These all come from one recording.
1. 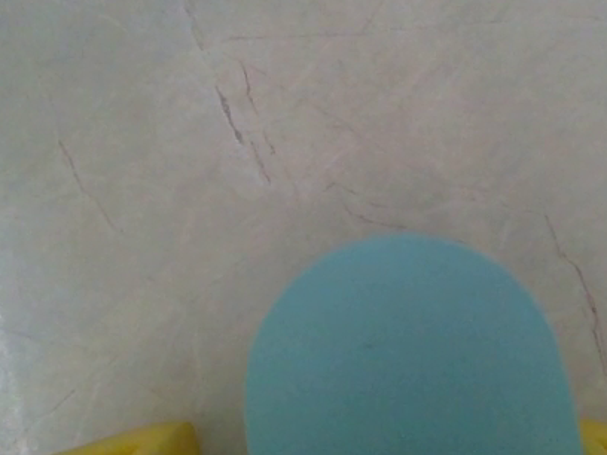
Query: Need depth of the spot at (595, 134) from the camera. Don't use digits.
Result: nine centimetres
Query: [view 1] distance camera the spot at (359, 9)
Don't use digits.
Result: nine centimetres
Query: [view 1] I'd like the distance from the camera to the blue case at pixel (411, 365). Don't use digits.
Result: seven centimetres
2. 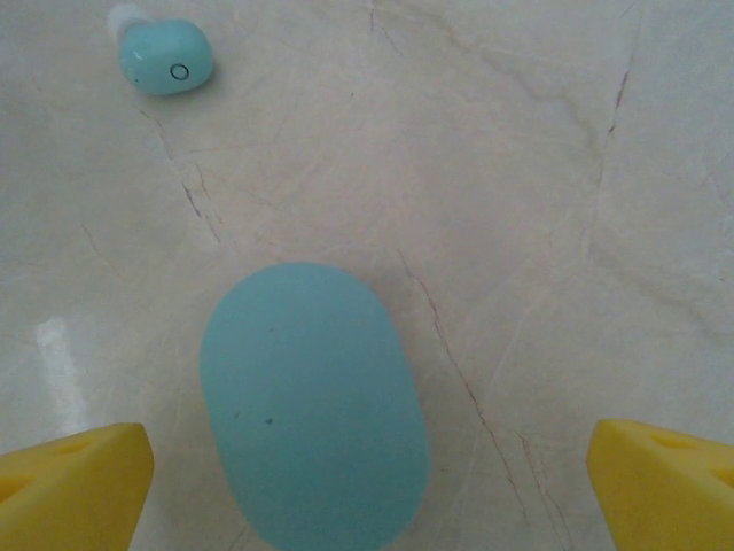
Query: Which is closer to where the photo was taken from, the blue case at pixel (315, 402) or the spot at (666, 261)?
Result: the blue case at pixel (315, 402)
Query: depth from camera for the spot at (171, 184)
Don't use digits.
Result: eleven centimetres
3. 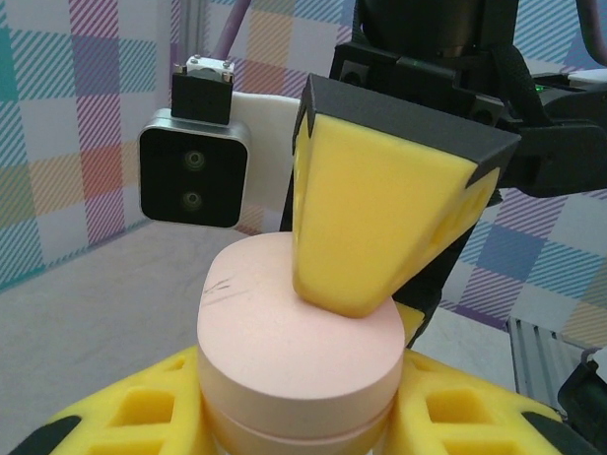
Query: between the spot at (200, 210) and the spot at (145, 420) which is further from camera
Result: the spot at (200, 210)
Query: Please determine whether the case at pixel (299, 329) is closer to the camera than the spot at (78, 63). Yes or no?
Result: yes
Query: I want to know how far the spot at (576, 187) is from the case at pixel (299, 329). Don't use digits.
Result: twenty centimetres
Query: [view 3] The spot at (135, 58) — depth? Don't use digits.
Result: sixty-eight centimetres
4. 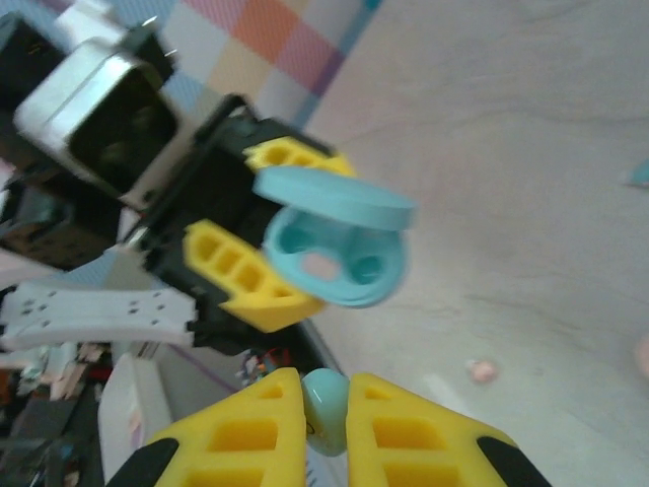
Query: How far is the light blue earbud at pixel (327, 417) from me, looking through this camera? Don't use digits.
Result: nine centimetres
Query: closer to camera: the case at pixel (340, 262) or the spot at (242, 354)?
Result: the case at pixel (340, 262)
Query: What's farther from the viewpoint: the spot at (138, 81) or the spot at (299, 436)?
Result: the spot at (138, 81)
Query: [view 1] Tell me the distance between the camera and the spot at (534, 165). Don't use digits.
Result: nine centimetres
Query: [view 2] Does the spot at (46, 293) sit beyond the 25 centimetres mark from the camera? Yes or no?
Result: no
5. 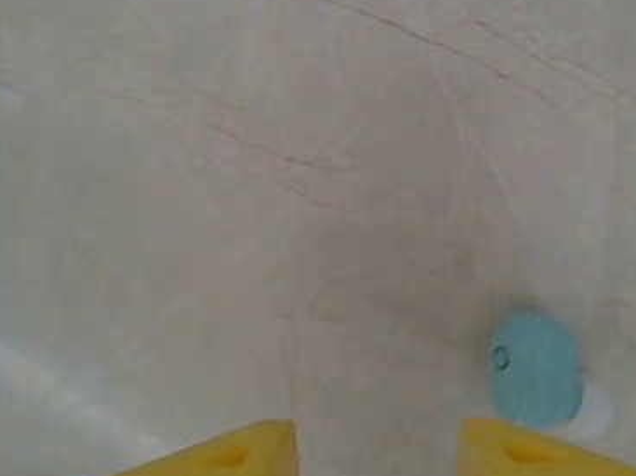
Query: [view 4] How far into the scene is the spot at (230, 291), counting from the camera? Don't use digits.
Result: sixteen centimetres
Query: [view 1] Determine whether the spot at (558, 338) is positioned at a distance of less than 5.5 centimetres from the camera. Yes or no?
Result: no
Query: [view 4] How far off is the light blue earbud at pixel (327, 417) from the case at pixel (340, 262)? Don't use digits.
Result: seven centimetres
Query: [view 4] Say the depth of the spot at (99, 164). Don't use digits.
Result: fourteen centimetres
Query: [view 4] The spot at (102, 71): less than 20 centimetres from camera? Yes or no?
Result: yes
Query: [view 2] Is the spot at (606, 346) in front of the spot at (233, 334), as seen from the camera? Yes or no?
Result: no
